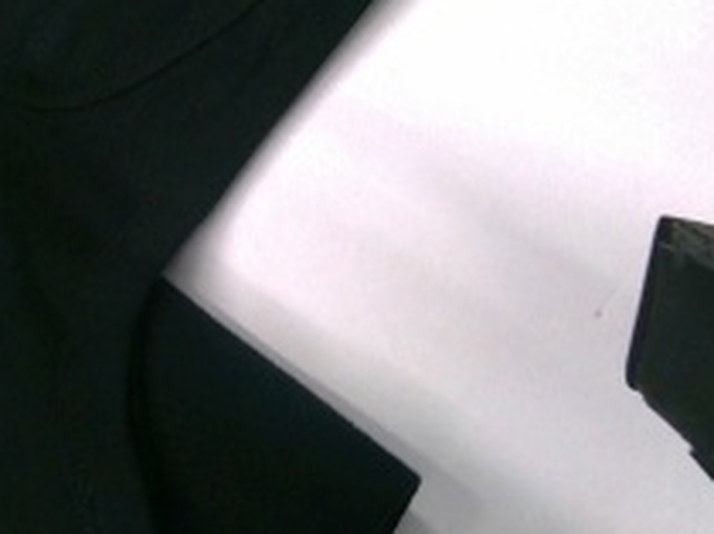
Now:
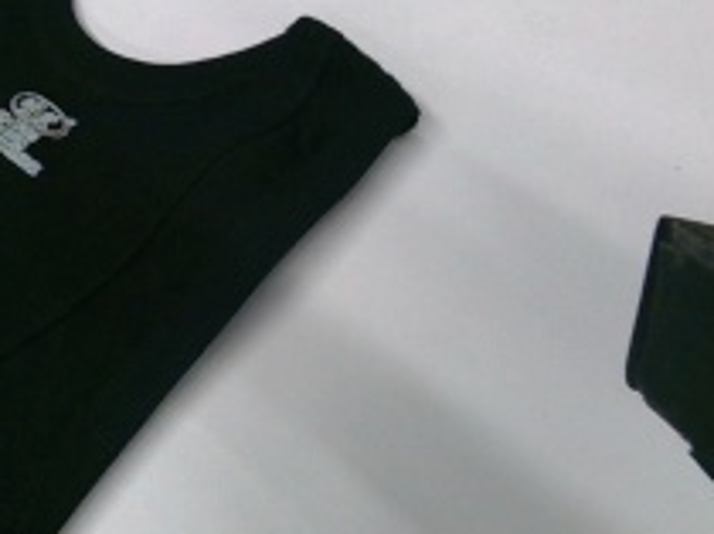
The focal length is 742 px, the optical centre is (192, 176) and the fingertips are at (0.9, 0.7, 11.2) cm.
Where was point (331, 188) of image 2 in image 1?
out of view
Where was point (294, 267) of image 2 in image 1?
out of view
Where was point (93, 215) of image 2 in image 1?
out of view
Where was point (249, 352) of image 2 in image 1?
[367, 53]
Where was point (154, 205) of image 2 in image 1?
out of view
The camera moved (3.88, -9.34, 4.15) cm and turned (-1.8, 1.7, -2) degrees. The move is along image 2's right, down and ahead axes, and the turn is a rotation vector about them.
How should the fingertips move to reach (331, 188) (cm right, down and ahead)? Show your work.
In image 1: out of view, so can't triangulate
Depth ≈ 20.5 cm
Right of the camera = (x - centre x) × depth / focal length = (331 - 192) × 20.5 / 742 = 3.8 cm
Down from the camera = (y - centre y) × depth / focal length = (188 - 176) × 20.5 / 742 = 0.3 cm
Offset = (right, down, depth) - fingertips = (3.8, 0.3, 20.5) - (0.9, 0.7, 11.2) = (2.9, -0.4, 9.3) cm
Between the fingers? no
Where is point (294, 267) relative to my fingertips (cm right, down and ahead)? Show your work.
In image 1: out of view, so can't triangulate
Depth ≈ 20.1 cm
Right of the camera = (x - centre x) × depth / focal length = (294 - 192) × 20.1 / 742 = 2.8 cm
Down from the camera = (y - centre y) × depth / focal length = (267 - 176) × 20.1 / 742 = 2.5 cm
Offset = (right, down, depth) - fingertips = (2.8, 2.5, 20.1) - (0.9, 0.7, 11.2) = (1.9, 1.8, 8.9) cm
Between the fingers? no
